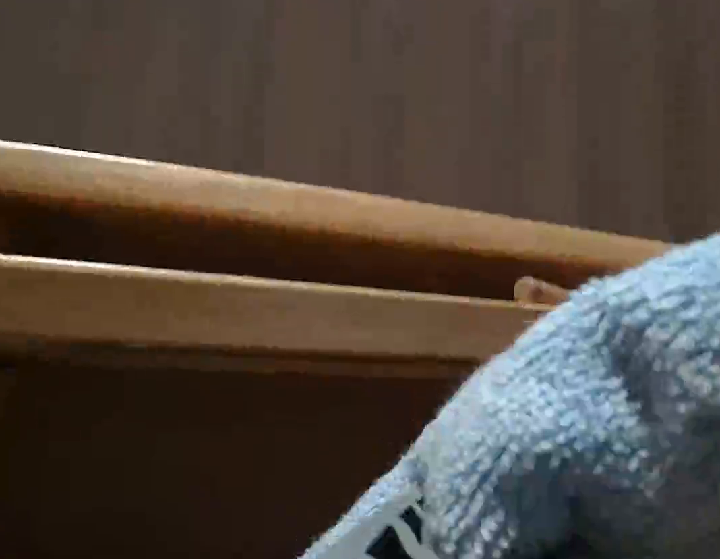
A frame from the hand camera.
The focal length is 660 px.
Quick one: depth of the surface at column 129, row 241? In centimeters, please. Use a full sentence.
The depth of the surface at column 129, row 241 is 21.1 cm.
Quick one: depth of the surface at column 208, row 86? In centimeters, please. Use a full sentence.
The depth of the surface at column 208, row 86 is 109.4 cm.
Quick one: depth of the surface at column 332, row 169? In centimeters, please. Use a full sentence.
The depth of the surface at column 332, row 169 is 112.6 cm.
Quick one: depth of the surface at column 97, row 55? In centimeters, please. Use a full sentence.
The depth of the surface at column 97, row 55 is 105.2 cm.
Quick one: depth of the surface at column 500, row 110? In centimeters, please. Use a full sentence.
The depth of the surface at column 500, row 110 is 119.9 cm.
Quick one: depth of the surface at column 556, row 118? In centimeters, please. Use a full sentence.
The depth of the surface at column 556, row 118 is 121.1 cm.
